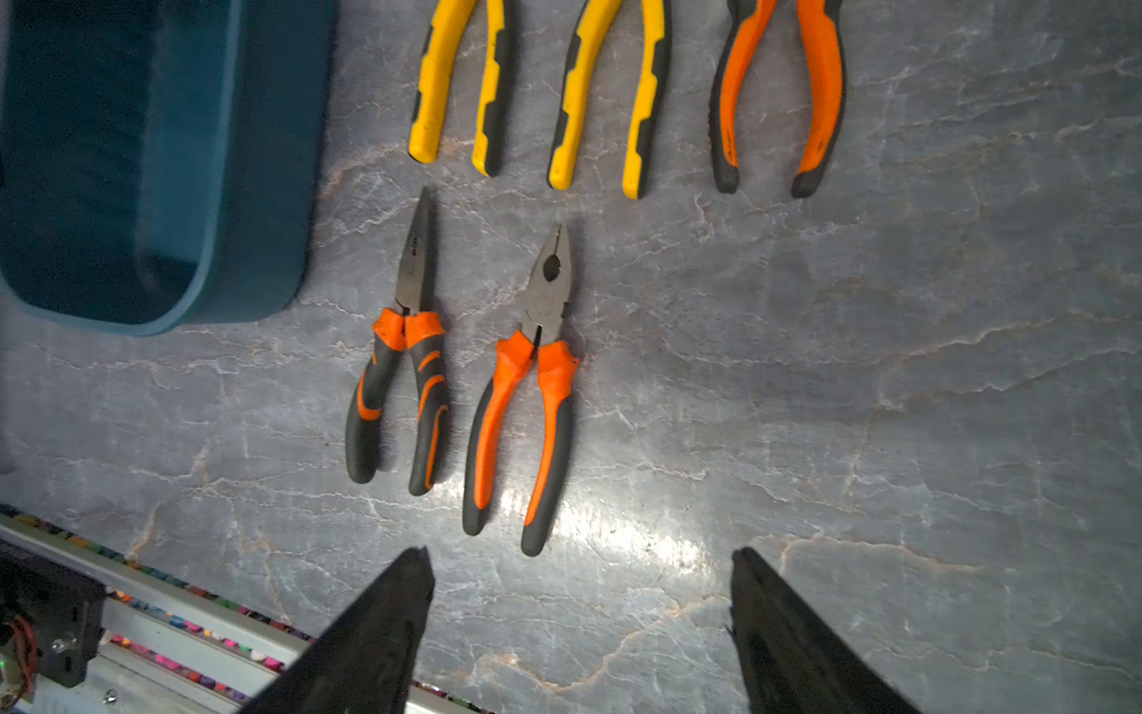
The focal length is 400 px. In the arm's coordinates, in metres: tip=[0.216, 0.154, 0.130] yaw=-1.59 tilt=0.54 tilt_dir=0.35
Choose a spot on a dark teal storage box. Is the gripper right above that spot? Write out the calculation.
Dark teal storage box: pixel (164, 107)
Where the gripper would land: (623, 458)
Offset right in the picture ≈ -0.307 m
Offset up in the picture ≈ 0.204 m
Picture right, in the arm's axes = (cos(yaw), sin(yaw)) = (cos(-1.59), sin(-1.59)) = (-0.019, -1.000)
Picture up, in the arm's axes = (-sin(yaw), cos(yaw)) = (1.000, -0.019)
Move = offset right · picture right + offset up · picture up = -0.307 · (-0.019, -1.000) + 0.204 · (1.000, -0.019) = (0.210, 0.303) m
Target = tip + move = (0.216, 0.154) + (0.210, 0.303) = (0.426, 0.457) m
Distance to move = √(0.210² + 0.303²) = 0.369 m
Lined up (within 0.02 m)? 0.369 ≥ 0.02, so no
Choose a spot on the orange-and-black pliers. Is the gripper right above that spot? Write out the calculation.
Orange-and-black pliers: pixel (406, 331)
Where the gripper would land: (623, 458)
Offset right in the picture ≈ -0.118 m
Offset up in the picture ≈ 0.064 m
Picture right, in the arm's axes = (cos(yaw), sin(yaw)) = (cos(-1.59), sin(-1.59)) = (-0.019, -1.000)
Picture up, in the arm's axes = (-sin(yaw), cos(yaw)) = (1.000, -0.019)
Move = offset right · picture right + offset up · picture up = -0.118 · (-0.019, -1.000) + 0.064 · (1.000, -0.019) = (0.066, 0.117) m
Target = tip + move = (0.216, 0.154) + (0.066, 0.117) = (0.282, 0.271) m
Distance to move = √(0.066² + 0.117²) = 0.134 m
Lined up (within 0.02 m)? 0.134 ≥ 0.02, so no
